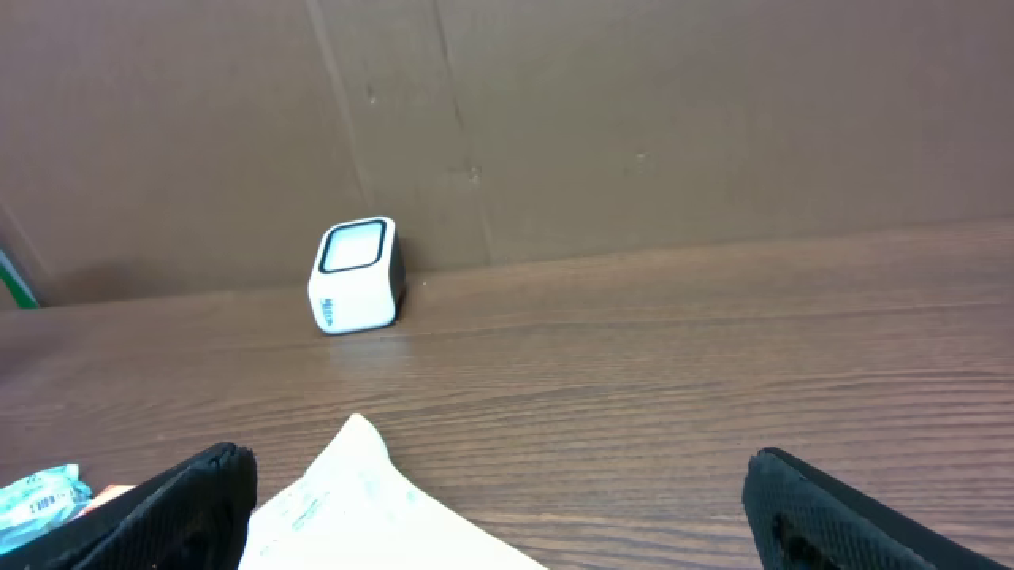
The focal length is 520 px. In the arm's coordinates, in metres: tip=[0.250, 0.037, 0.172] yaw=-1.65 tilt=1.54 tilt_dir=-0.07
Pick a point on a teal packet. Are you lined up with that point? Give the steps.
Teal packet: pixel (43, 499)
Going straight down, the gripper lands: below the picture
Offset right in the picture ≈ -0.361 m
Offset up in the picture ≈ 0.182 m
Picture right, in the arm's axes = (cos(yaw), sin(yaw)) = (cos(-1.65), sin(-1.65)) = (-0.079, -0.997)
Picture up, in the arm's axes = (-sin(yaw), cos(yaw)) = (0.997, -0.079)
Move = offset right · picture right + offset up · picture up = -0.361 · (-0.079, -0.997) + 0.182 · (0.997, -0.079) = (0.210, 0.346) m
New position = tip + move = (0.250, 0.037) + (0.210, 0.346) = (0.460, 0.383) m
Distance to move = √(0.210² + 0.346²) = 0.405 m
Lined up (within 0.02 m)? 0.405 ≥ 0.02, so no
